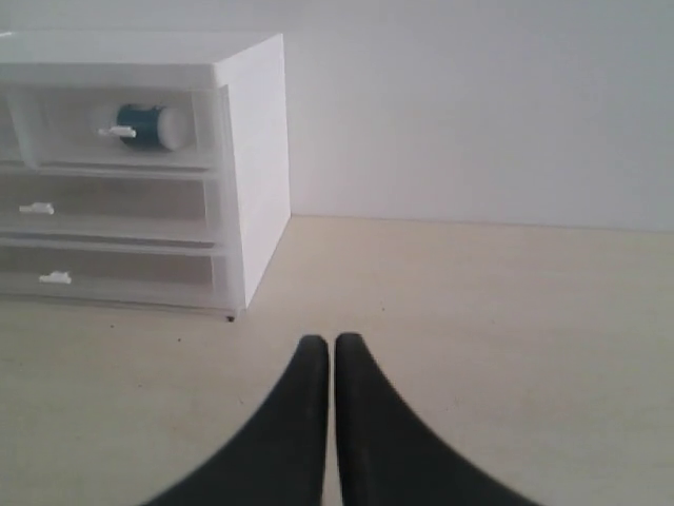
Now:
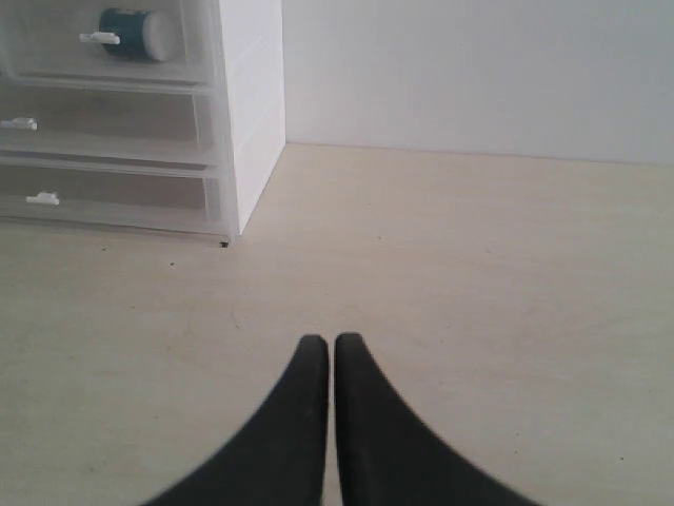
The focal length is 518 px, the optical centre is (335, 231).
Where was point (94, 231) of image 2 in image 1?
[104, 308]
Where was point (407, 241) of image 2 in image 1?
[408, 313]
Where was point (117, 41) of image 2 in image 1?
[133, 134]
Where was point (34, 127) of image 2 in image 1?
[51, 211]
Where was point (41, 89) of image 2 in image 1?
[60, 176]
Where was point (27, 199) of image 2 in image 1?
[40, 278]
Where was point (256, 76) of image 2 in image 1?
[261, 158]
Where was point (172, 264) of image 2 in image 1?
[179, 340]
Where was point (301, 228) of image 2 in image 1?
[305, 301]
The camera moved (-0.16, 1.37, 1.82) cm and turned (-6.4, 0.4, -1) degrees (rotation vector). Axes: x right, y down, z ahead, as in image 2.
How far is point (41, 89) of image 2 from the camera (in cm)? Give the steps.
In image 1: (60, 176)
Lens distortion: small
Without the rotation = (60, 176) rotated by (6.4, -0.4, 1) degrees = (52, 111)
Shift in y = 111 - 89 = 22 px
Pixels from centre = 111 - 231 = -120 px
Depth = (focal length * move down - pixels from centre * move ahead) / shift = (518 * 1.37 - (-120) * 1.82) / 22 = (709.66 - (-218.4)) / 22 = 928.06 / 22 = 42.2 cm
